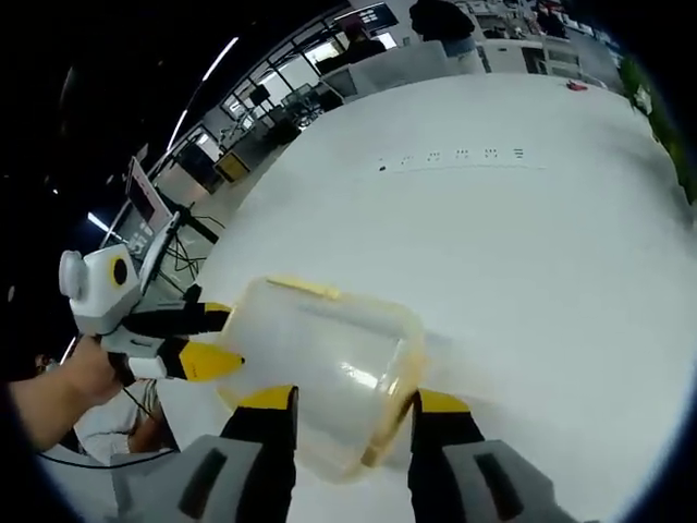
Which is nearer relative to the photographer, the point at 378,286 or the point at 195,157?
the point at 378,286

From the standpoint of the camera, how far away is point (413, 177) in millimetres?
288

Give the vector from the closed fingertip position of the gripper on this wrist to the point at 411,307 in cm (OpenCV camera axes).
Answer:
(4.3, -2.9, 7.0)

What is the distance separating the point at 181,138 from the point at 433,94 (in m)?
6.159

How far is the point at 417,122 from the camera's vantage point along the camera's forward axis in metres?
0.375

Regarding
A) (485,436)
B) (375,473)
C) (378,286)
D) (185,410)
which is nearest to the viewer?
(485,436)

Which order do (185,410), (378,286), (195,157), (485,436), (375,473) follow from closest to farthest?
(485,436)
(375,473)
(378,286)
(185,410)
(195,157)

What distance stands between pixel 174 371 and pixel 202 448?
12.5 centimetres

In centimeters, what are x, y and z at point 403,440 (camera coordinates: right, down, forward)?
(4.1, 12.4, 14.0)

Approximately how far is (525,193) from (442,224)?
4.32 inches

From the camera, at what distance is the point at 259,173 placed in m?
3.418

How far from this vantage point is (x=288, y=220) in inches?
15.63

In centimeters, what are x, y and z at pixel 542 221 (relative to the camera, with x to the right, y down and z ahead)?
(19.1, -5.6, 16.2)

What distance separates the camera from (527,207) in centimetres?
17.8

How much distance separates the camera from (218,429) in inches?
9.17

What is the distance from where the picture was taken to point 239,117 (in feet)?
12.404

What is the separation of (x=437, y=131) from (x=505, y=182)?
193 mm

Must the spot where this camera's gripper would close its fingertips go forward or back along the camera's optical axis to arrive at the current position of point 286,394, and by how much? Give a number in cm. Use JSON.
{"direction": "back", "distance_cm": 3.3}

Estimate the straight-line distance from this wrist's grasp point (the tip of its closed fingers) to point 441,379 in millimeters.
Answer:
67

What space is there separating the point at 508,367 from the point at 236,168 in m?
4.942

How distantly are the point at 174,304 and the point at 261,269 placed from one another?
179 mm

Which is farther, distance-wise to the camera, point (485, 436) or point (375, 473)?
point (375, 473)

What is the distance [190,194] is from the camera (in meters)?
4.031

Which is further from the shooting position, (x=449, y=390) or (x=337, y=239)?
(x=337, y=239)

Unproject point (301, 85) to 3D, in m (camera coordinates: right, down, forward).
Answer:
(-1.013, -4.000, 3.427)

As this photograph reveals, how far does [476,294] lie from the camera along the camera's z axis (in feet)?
0.563

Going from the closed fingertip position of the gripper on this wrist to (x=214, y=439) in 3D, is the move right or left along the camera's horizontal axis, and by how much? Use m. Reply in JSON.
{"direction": "left", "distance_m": 0.054}
